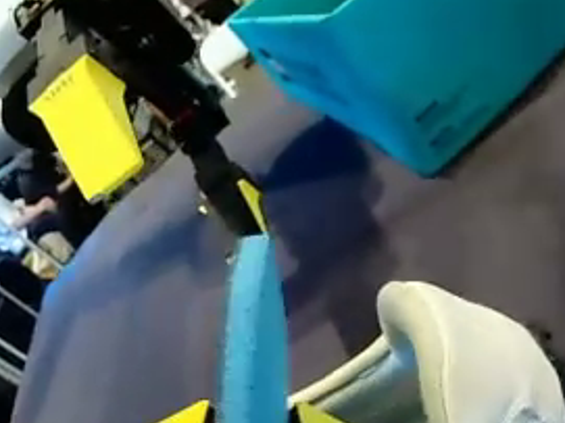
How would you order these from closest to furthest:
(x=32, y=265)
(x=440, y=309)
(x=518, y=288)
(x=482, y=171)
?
1. (x=440, y=309)
2. (x=518, y=288)
3. (x=482, y=171)
4. (x=32, y=265)

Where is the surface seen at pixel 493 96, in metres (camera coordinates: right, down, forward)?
(0.154, -0.086, 0.288)

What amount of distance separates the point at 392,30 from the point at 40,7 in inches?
7.71

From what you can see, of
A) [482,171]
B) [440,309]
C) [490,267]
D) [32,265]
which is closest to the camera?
[440,309]

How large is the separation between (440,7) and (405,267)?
17.0cm

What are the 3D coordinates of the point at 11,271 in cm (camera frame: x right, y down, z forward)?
(-216.1, 45.5, 300.7)

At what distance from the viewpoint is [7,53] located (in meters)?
0.28

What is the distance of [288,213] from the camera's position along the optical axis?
1.328 feet

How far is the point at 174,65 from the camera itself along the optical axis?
8.71 inches

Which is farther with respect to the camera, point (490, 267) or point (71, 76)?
point (490, 267)

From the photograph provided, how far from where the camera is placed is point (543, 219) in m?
0.22

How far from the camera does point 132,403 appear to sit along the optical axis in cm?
36.1

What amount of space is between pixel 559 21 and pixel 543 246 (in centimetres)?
20.2

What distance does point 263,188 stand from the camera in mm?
474

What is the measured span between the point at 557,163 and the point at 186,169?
0.58 meters

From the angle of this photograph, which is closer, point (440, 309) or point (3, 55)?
point (440, 309)

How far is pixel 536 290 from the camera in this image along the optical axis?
19.6 cm

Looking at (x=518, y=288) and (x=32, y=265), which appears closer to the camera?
(x=518, y=288)

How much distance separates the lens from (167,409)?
1.059ft

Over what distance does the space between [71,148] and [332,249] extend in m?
0.23

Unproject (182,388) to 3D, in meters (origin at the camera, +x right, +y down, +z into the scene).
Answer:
(-0.081, 0.144, 0.330)

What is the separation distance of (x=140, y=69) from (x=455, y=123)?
8.26 inches

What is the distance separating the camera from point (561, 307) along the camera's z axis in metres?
0.18
